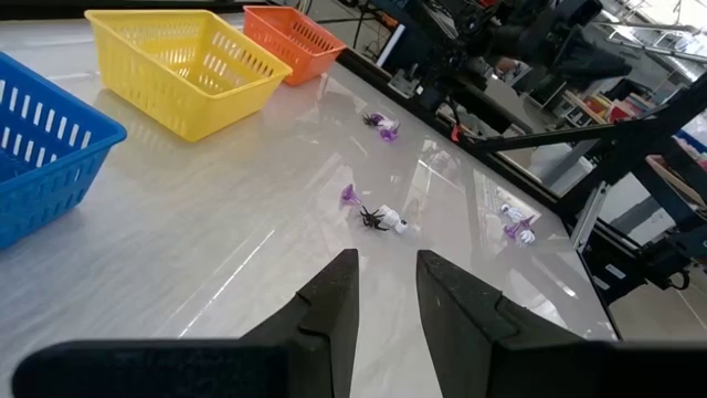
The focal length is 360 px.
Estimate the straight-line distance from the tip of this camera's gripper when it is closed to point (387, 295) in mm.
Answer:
197

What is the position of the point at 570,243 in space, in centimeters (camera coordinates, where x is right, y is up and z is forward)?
(38.4, -7.4, 63.8)

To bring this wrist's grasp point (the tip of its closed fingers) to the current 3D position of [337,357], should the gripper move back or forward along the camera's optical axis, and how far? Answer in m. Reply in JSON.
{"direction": "back", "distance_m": 0.045}

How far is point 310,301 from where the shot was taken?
2.82 inches

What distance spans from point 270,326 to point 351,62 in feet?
2.30

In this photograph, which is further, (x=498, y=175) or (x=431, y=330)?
(x=498, y=175)

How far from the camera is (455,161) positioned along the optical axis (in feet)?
2.05

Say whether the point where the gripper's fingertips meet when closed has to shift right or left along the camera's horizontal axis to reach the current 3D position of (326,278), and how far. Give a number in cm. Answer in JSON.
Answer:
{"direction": "left", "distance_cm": 1.7}

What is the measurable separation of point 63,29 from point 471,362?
43.3 centimetres

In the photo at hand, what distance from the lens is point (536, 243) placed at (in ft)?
1.80

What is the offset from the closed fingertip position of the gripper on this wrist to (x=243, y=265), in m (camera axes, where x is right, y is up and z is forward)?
(-0.088, -0.025, 0.137)

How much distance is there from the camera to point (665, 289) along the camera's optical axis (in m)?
0.77

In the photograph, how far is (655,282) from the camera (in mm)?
767

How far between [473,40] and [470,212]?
0.31 metres

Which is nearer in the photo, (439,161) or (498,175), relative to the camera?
(439,161)

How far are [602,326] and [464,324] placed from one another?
51.3cm

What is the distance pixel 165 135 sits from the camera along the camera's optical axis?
297 millimetres

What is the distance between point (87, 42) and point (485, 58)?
56.8 cm

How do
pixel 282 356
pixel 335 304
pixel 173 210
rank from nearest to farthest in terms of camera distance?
1. pixel 282 356
2. pixel 335 304
3. pixel 173 210

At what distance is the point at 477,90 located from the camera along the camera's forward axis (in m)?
1.01

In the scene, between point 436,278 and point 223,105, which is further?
point 223,105

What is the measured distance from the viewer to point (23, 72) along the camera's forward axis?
0.19 meters

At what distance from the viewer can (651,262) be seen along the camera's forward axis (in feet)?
2.49

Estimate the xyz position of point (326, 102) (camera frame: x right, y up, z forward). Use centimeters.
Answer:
(-4.4, 14.5, 51.8)

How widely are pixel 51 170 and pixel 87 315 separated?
0.07 m

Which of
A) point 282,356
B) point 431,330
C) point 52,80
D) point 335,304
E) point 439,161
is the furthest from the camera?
point 439,161

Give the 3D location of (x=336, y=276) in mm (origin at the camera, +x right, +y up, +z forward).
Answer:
(-5, -18, 84)
